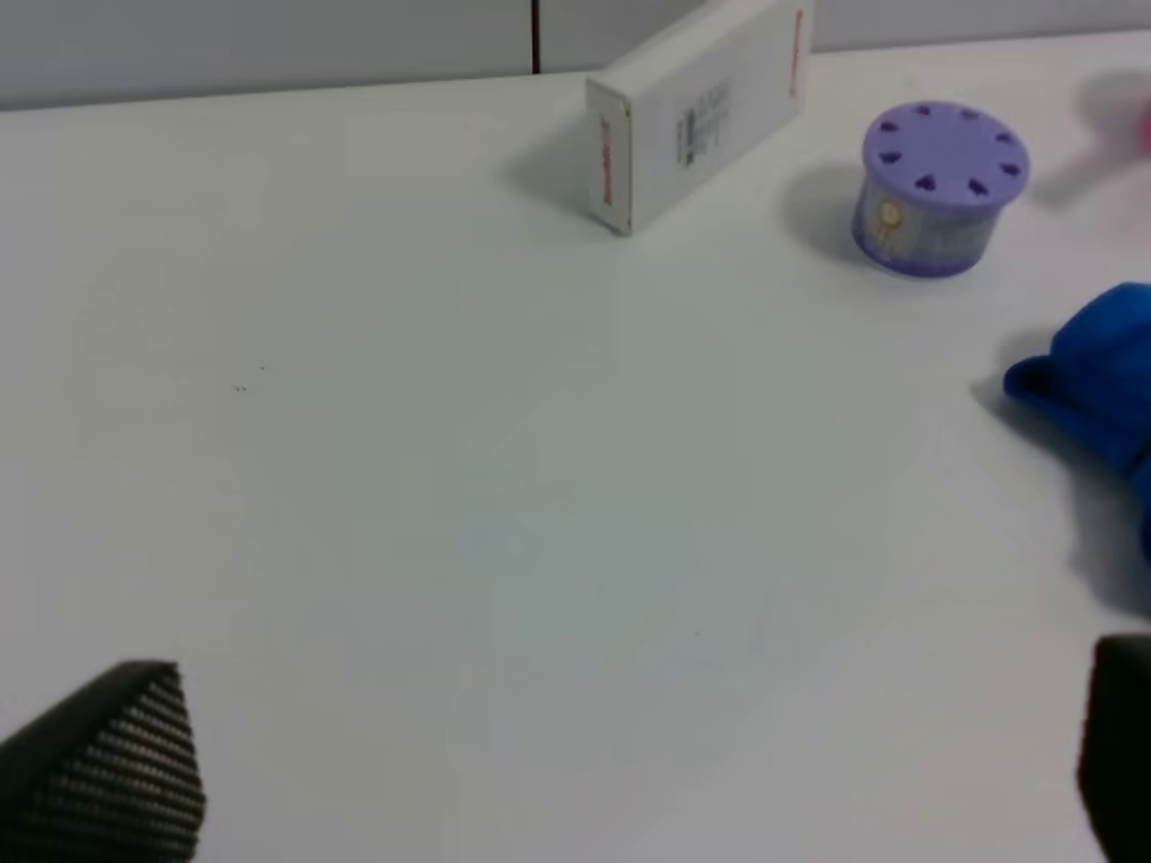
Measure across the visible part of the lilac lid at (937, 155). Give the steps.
Actual size: about 7.4 cm
Edges: (863, 146), (1029, 166)
Apparent size = sqrt((1029 - 863)^2 + (166 - 146)^2) = 167 px
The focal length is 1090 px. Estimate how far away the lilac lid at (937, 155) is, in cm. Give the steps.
Depth = focal length * actual size / apparent size = 1090 * 7.4 / 167 = 48.3 cm
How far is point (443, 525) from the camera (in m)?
0.430
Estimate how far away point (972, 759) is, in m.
0.372
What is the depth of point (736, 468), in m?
0.451
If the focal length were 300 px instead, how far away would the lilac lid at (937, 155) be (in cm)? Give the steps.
Depth = focal length * actual size / apparent size = 300 * 7.4 / 167 = 13.3 cm
